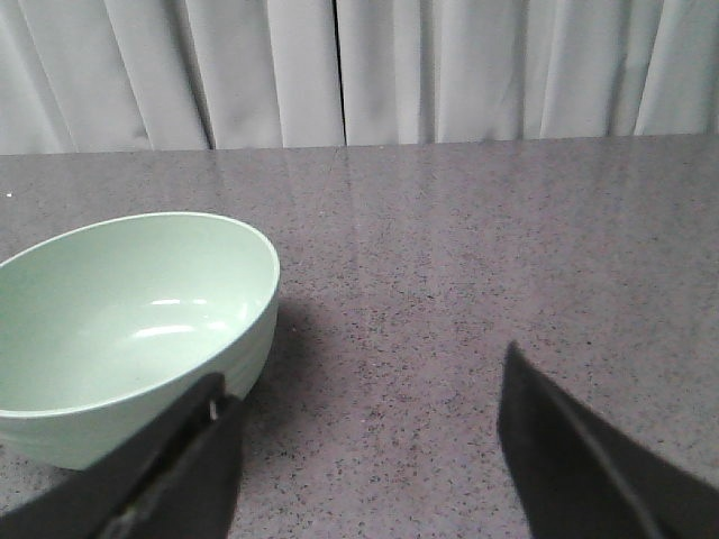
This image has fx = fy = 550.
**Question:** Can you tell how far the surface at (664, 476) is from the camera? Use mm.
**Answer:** 73

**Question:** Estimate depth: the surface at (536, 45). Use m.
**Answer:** 0.685

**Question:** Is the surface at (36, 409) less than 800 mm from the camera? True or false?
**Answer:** True

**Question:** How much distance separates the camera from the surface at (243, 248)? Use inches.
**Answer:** 15.6

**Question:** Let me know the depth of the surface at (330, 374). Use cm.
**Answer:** 39.9

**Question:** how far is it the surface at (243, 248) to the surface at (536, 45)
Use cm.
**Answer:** 49.0

